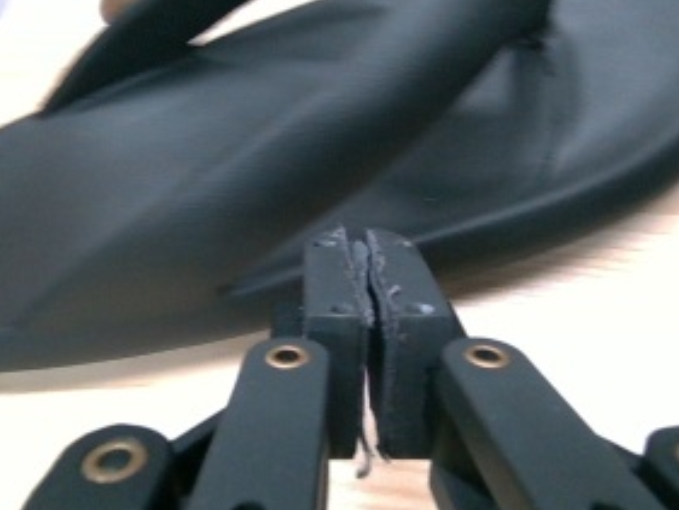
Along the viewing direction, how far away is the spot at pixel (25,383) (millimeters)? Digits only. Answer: 161
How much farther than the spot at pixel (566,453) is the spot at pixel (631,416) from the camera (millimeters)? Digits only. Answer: 76
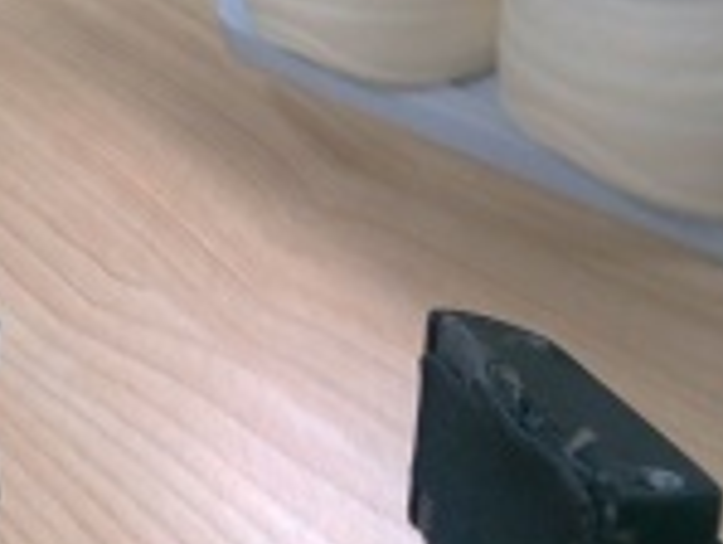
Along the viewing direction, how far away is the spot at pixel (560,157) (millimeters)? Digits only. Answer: 268
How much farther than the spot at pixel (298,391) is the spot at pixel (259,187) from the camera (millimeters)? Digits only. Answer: 47
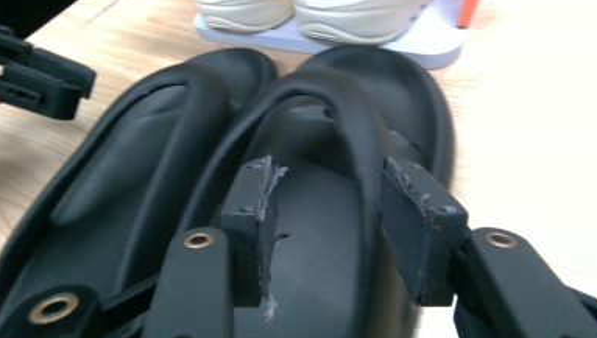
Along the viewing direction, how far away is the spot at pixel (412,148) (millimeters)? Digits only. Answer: 185
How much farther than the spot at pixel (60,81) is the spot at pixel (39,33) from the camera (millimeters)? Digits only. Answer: 211
